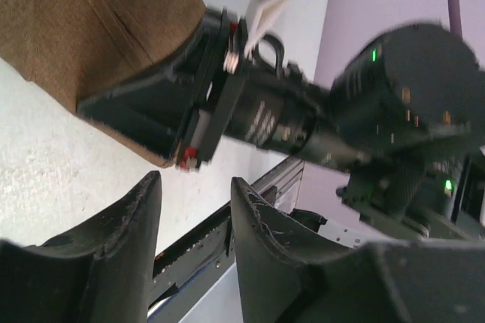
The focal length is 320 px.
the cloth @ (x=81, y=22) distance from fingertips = 6.2 in
